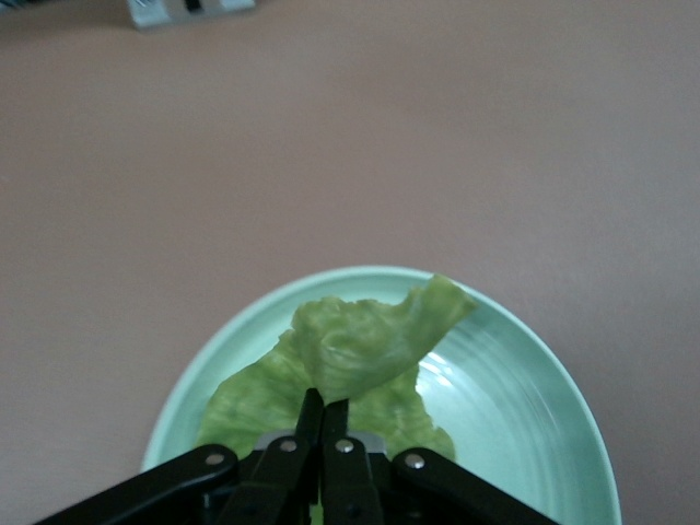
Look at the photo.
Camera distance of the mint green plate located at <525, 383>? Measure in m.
0.200 metres
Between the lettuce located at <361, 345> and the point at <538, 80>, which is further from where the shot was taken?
the point at <538, 80>
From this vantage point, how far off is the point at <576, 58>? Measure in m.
0.311 metres
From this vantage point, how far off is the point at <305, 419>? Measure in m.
0.138 metres
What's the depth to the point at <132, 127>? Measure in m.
0.254 metres
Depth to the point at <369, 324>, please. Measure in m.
0.152 metres
